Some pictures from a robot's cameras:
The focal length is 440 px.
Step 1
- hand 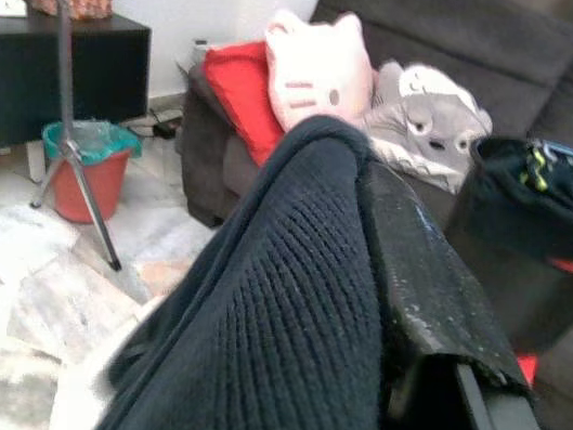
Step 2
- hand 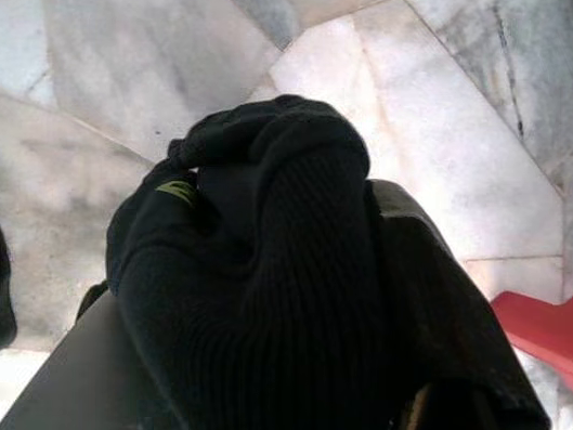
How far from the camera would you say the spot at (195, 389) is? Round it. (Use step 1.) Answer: 7 centimetres.
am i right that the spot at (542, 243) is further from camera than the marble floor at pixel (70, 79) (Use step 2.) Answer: Yes.
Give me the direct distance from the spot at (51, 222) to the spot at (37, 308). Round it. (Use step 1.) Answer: 38 centimetres.
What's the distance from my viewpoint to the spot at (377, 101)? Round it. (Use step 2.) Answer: 65 centimetres.
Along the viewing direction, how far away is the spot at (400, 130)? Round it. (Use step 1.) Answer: 114 centimetres.
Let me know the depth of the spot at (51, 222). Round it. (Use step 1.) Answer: 142 centimetres.
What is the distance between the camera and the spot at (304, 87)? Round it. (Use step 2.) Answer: 63 centimetres.
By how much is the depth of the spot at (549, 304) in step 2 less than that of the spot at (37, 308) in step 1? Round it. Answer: 49 centimetres.
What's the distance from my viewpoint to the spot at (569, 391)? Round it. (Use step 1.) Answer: 97 centimetres.
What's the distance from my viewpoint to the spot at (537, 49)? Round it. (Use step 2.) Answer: 69 centimetres.
